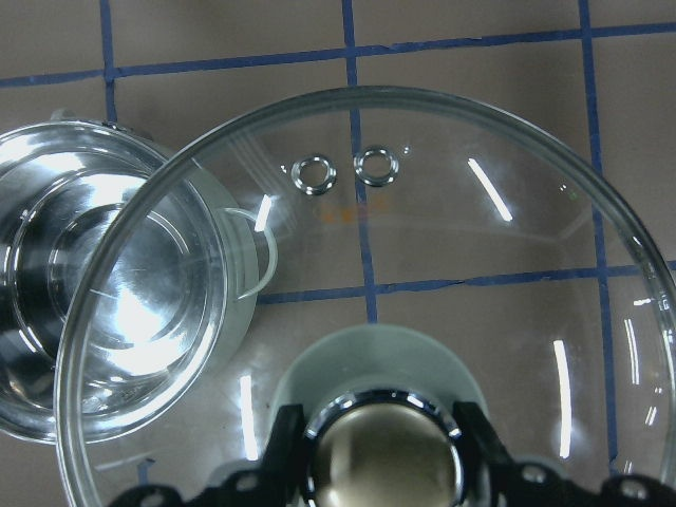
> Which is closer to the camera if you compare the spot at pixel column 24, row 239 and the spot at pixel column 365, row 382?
The spot at pixel column 365, row 382
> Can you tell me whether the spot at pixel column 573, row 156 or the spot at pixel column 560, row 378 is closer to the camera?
The spot at pixel column 573, row 156
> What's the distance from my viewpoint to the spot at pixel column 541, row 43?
49 cm
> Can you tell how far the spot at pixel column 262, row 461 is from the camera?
12 cm
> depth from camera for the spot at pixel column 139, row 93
49 cm
